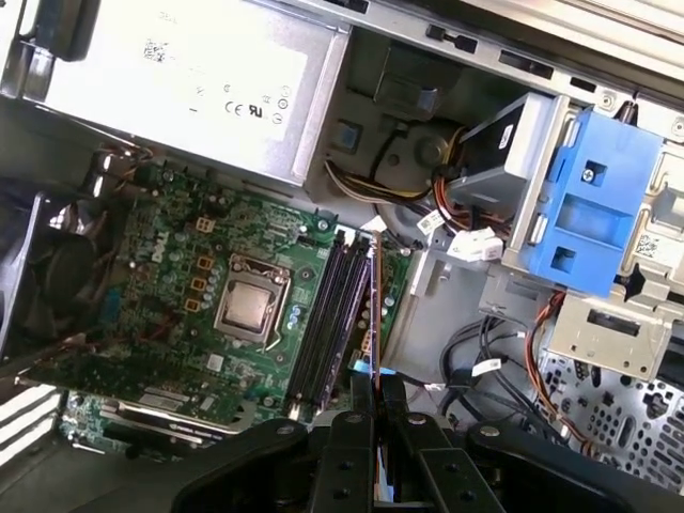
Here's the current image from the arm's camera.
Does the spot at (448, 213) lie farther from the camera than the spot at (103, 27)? Yes
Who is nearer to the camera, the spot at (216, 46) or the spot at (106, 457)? The spot at (216, 46)
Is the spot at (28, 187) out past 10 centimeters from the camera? Yes
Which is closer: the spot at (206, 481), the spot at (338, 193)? The spot at (206, 481)
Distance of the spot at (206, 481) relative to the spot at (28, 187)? 20.3 centimeters
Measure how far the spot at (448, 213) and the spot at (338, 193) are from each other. 9.4 centimeters
